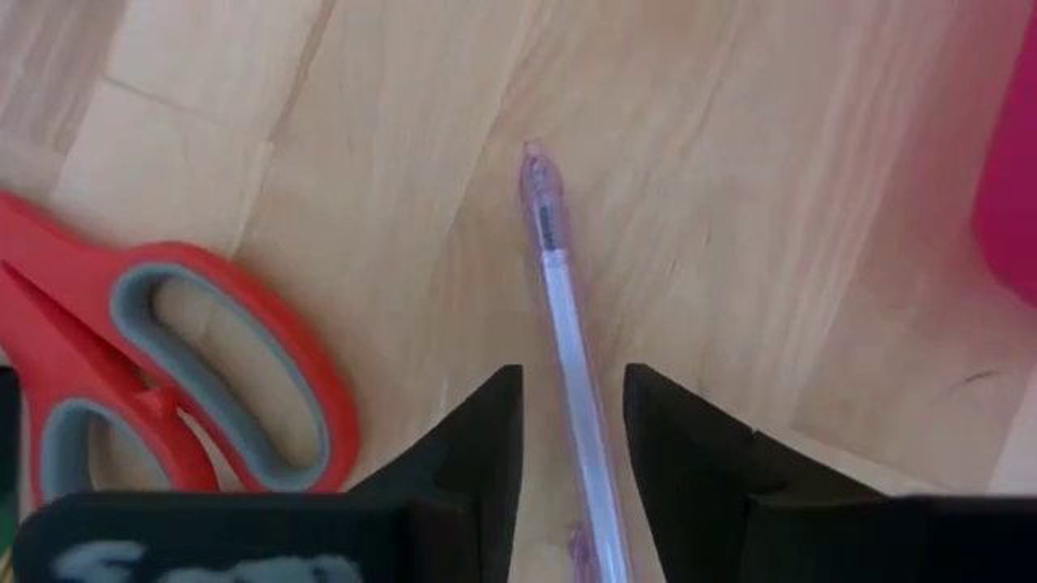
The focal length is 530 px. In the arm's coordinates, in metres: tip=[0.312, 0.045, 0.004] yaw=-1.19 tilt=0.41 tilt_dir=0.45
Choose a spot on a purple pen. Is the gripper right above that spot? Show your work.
Purple pen: at (558, 277)
Where the gripper would land: (569, 377)
Error right in the image ≈ -0.002 m
Error up in the image ≈ 0.024 m
Image right, in the arm's axes = (cos(yaw), sin(yaw)) = (cos(-1.19), sin(-1.19)) = (0.372, -0.928)
Image up, in the arm's axes = (-sin(yaw), cos(yaw)) = (0.928, 0.372)
Move = error right * image right + error up * image up = -0.002 * (0.372, -0.928) + 0.024 * (0.928, 0.372) = (0.022, 0.011) m
Goal = tip + move = (0.312, 0.045) + (0.022, 0.011) = (0.334, 0.056) m
Distance to move = sqrt(0.022^2 + 0.011^2) = 0.025 m
Lined up (within 0.02 m)? 0.025 >= 0.02, so no
